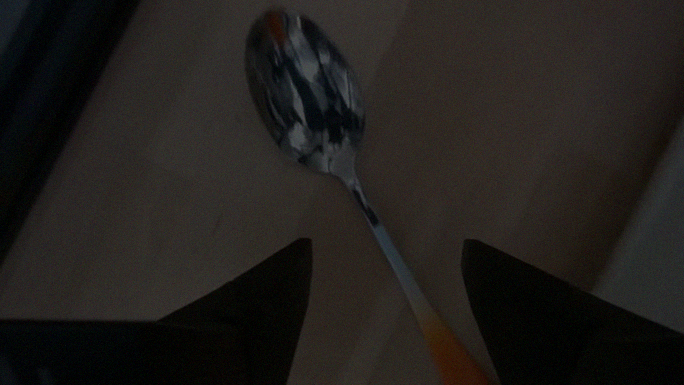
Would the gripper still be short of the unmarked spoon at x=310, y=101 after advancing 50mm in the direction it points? No
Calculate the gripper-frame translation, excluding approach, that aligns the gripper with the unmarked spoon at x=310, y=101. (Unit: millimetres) left by 23 / up by 45
